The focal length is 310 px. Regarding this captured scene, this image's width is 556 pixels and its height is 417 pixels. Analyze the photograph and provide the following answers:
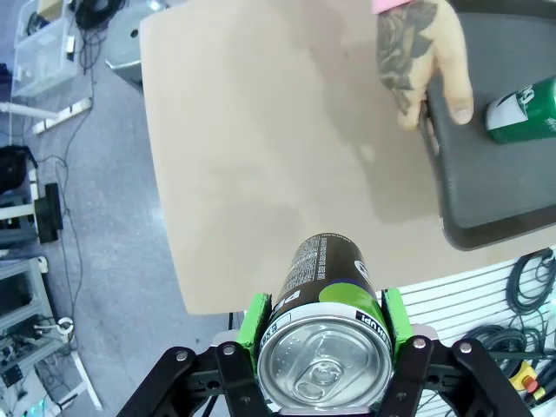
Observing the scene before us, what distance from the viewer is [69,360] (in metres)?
1.736

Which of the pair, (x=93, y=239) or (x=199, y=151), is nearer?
(x=199, y=151)

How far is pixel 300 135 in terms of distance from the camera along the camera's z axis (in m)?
0.500

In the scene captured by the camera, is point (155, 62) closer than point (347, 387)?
No

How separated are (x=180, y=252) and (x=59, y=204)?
1.520 meters

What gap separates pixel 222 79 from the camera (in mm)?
498

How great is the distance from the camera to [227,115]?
1.664 feet

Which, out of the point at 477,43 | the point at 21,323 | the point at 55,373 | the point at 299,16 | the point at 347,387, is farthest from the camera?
the point at 55,373

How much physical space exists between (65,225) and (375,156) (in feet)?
5.909

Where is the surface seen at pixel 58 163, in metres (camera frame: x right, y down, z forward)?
(-1.323, -0.349, 1.509)

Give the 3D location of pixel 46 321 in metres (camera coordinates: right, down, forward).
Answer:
(-1.504, 0.628, 1.536)

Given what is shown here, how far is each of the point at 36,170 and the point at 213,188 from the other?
1.766 metres

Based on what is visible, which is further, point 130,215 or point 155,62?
point 130,215

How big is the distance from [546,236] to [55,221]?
2.155 metres

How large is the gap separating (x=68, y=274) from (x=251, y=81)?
1.788 metres

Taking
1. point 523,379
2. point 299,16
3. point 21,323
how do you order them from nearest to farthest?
point 299,16, point 523,379, point 21,323

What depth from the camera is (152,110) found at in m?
0.519

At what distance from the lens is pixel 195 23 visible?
48.4cm

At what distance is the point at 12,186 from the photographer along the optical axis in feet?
4.841

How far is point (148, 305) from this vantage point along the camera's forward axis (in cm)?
156.8

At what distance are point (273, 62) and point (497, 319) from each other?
796 millimetres

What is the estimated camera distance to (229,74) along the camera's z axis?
49.5 cm

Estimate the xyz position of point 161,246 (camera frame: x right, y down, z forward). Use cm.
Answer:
(-60.9, 11.9, 150.0)
